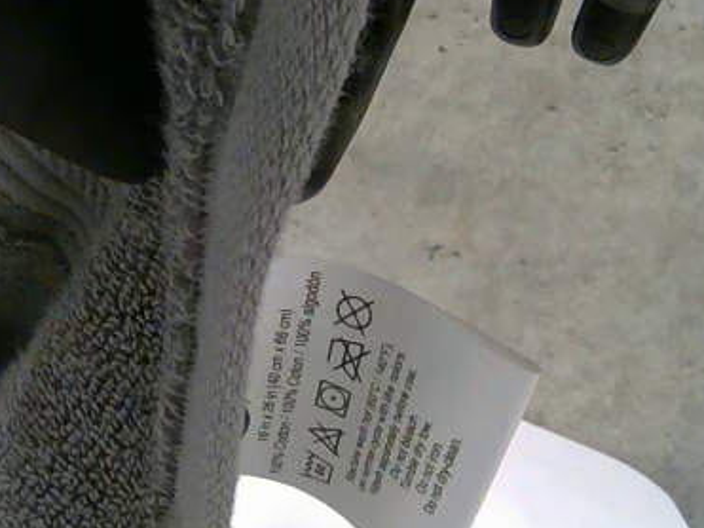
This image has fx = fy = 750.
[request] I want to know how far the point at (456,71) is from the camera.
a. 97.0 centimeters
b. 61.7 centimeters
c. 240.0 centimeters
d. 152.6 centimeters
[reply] b. 61.7 centimeters
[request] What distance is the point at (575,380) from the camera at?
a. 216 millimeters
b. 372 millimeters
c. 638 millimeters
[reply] c. 638 millimeters
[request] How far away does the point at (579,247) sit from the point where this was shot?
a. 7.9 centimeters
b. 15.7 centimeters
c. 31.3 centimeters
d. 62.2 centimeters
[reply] d. 62.2 centimeters
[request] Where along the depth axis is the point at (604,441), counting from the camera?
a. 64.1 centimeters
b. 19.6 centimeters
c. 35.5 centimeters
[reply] a. 64.1 centimeters
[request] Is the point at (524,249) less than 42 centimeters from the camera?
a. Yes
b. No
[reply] b. No
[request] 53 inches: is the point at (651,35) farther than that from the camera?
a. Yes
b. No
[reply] b. No
